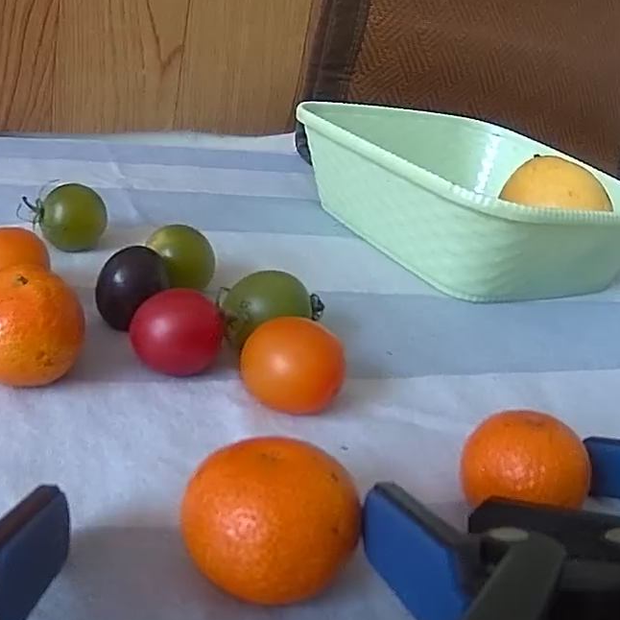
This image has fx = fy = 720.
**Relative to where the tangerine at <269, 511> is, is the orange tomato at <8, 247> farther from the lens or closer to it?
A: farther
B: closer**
A

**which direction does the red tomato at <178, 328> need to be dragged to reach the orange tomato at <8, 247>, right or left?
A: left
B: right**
A

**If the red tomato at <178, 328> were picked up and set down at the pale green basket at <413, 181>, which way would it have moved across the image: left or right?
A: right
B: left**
A

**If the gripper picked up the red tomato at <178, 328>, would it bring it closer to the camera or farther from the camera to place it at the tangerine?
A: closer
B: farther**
A

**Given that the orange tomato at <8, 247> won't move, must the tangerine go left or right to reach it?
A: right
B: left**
B

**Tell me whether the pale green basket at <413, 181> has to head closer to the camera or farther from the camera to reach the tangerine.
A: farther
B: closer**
B

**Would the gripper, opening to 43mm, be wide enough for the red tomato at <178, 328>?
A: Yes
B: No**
A

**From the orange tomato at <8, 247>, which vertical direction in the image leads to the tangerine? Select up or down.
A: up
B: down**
B

